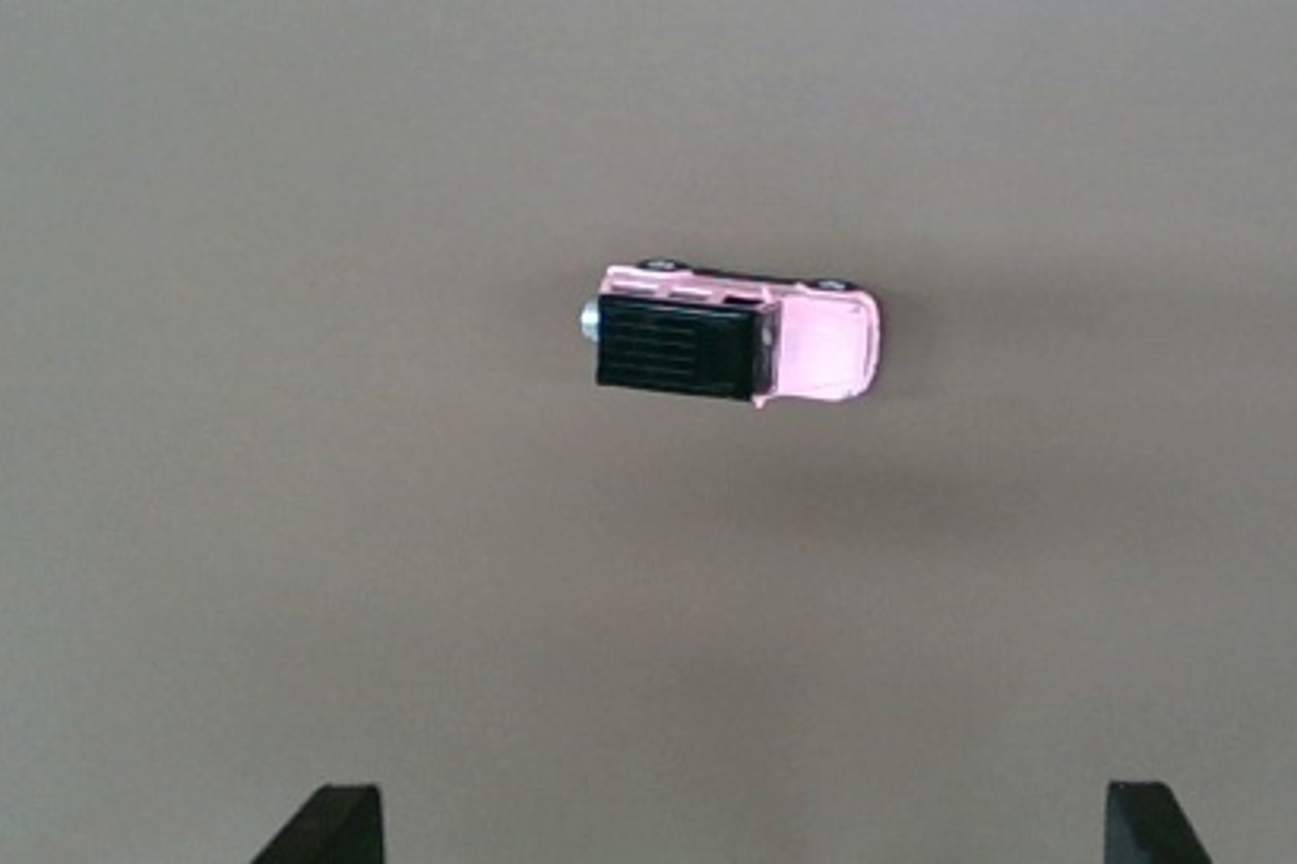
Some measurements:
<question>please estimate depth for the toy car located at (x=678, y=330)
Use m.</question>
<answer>Roughly 0.531m</answer>
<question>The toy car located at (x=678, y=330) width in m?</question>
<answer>Roughly 0.057m</answer>
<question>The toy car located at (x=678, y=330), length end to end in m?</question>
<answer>Roughly 0.134m</answer>
